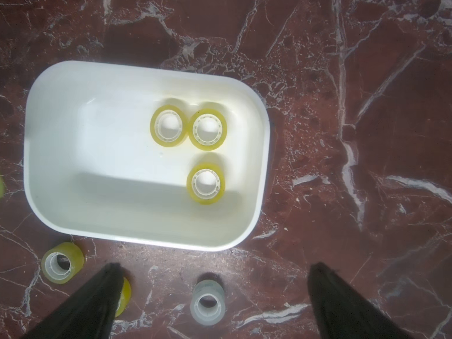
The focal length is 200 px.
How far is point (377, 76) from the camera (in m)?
0.25
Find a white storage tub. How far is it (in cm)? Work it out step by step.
Pixel: (28, 157)
Opposite edges: (24, 142), (267, 169)
Span in the image = √((267 - 24)² + (169 - 142)²) = 244 px
True span ≈ 24.7 cm
Distance from the camera = focal length · true span / span in the image = 200 · 24.7 / 244 = 20.2 cm
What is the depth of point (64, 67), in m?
0.20
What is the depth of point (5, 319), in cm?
28.6
